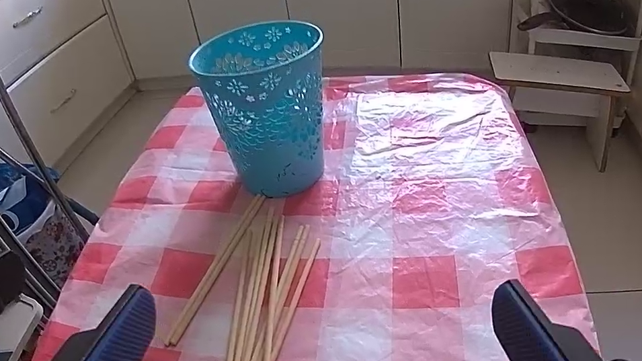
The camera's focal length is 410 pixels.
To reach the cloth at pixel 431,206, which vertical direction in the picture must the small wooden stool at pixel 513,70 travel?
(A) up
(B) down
(B)
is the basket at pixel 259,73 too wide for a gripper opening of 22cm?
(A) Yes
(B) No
(B)
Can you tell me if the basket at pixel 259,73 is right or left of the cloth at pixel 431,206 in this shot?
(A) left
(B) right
(A)
